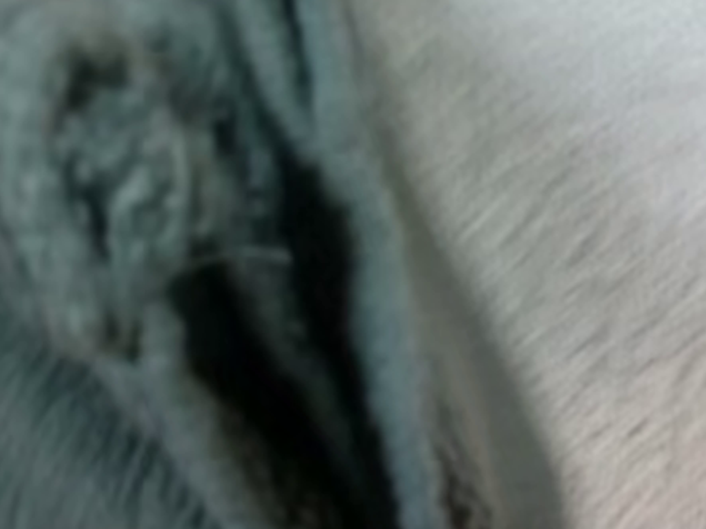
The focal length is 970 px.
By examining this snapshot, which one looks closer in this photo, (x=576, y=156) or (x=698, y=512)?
(x=576, y=156)

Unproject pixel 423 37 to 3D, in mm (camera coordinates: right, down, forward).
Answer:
(14, -44, 187)

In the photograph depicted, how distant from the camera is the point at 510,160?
201mm

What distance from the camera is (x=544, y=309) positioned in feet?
0.71

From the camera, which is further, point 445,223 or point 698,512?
point 698,512

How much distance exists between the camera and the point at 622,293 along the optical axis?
8.58 inches

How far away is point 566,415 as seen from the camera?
23.0 centimetres

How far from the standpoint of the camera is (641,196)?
20.9cm

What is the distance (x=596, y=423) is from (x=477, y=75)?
0.301 feet

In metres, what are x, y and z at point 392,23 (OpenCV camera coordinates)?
(0.008, -0.046, 0.185)

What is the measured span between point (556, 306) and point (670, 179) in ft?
0.12

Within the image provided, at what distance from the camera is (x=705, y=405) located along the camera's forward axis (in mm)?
235

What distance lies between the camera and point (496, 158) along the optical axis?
200 mm

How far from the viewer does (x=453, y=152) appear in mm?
198

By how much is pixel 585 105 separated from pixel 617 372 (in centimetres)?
6.6

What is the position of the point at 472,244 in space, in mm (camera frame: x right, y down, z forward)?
(26, -4, 207)

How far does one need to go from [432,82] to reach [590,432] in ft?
0.32

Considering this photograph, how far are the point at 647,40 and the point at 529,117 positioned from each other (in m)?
0.03

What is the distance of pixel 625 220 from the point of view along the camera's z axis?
0.21 m
